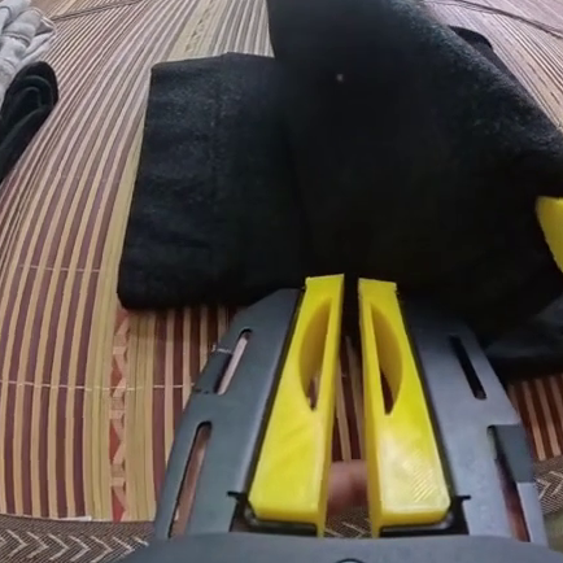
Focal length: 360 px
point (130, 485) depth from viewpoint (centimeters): 18.6
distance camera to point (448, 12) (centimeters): 50.4
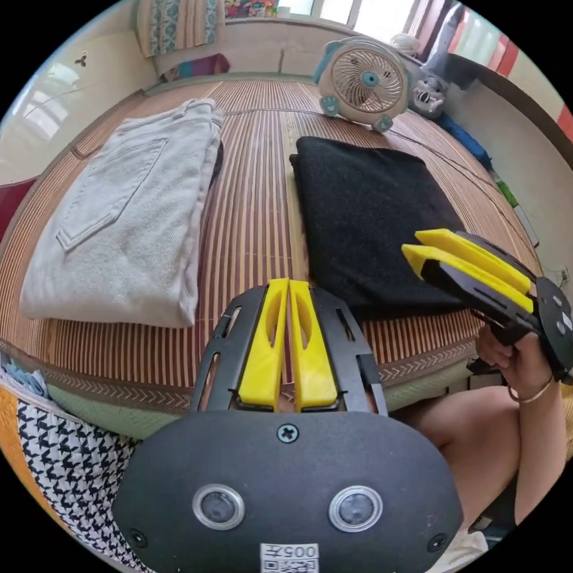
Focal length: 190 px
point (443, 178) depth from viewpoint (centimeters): 44.4
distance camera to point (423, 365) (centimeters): 24.2
